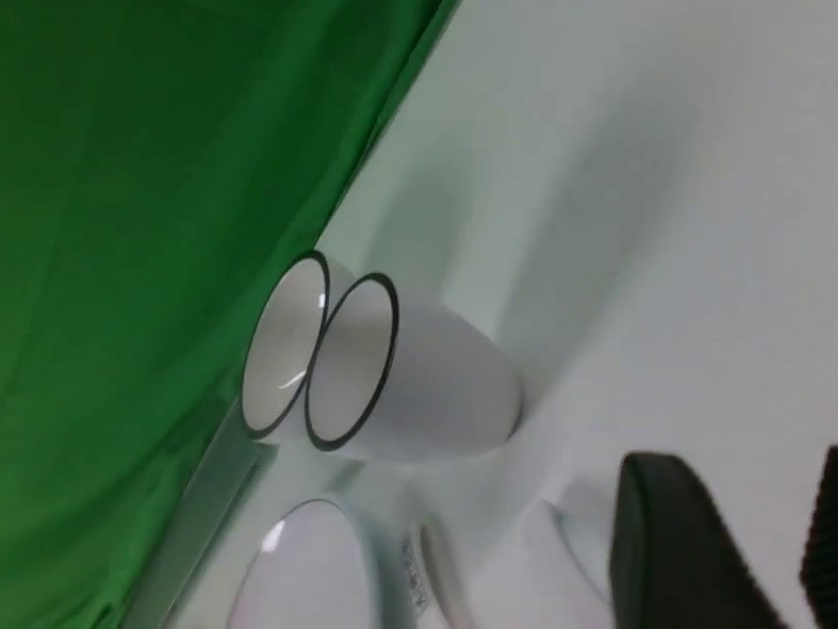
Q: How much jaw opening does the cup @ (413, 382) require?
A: about 9.4 cm
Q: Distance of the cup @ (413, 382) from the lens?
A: about 35.9 cm
